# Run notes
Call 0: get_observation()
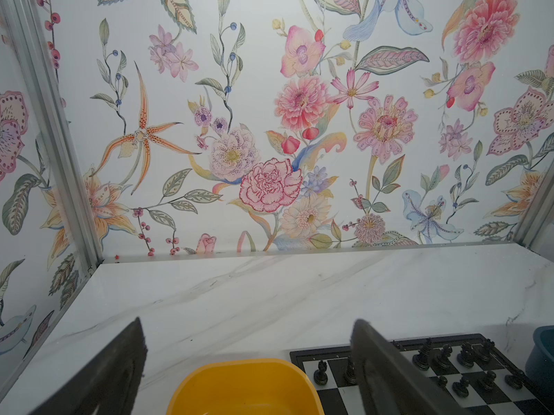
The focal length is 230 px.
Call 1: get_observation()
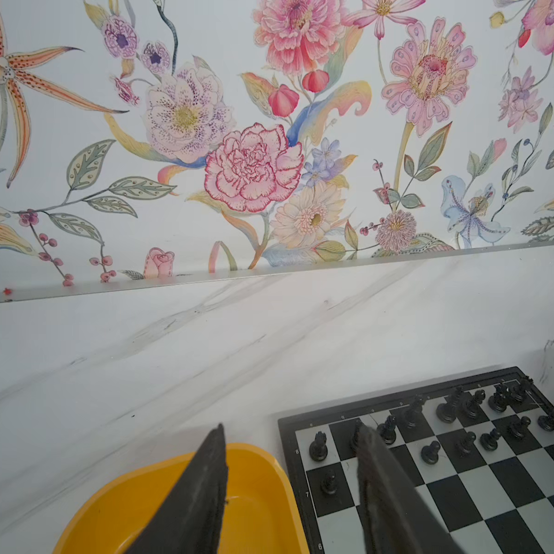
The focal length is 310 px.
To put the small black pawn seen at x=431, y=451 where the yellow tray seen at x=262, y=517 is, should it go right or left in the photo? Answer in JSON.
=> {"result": "left"}
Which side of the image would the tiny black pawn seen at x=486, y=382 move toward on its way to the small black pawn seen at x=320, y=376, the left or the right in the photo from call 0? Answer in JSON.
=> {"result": "left"}
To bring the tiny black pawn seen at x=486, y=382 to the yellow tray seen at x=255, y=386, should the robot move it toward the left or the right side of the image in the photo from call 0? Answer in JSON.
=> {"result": "left"}
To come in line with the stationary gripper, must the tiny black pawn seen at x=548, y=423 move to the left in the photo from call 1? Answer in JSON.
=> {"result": true}
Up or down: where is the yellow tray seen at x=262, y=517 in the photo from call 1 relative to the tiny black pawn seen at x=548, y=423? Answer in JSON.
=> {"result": "down"}
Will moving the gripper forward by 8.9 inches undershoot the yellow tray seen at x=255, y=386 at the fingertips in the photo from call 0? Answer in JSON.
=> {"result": false}
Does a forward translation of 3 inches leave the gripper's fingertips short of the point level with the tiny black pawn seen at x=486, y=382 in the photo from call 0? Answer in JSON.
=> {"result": true}
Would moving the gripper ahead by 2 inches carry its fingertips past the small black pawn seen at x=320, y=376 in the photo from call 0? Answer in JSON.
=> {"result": false}
